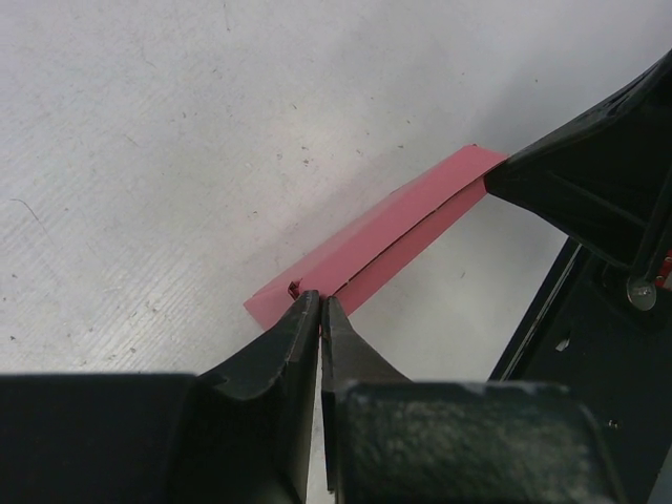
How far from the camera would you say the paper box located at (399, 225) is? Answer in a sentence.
The paper box located at (399, 225) sits about 17.9 centimeters away.
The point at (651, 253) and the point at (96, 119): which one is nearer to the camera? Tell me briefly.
The point at (651, 253), I think.
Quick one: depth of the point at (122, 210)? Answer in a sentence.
That's 23.9 centimeters.
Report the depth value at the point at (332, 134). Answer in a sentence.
The point at (332, 134) sits about 28.2 centimeters away.
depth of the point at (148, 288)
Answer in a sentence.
I'd say 23.6 centimeters.
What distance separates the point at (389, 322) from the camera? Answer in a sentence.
I'd say 27.0 centimeters.
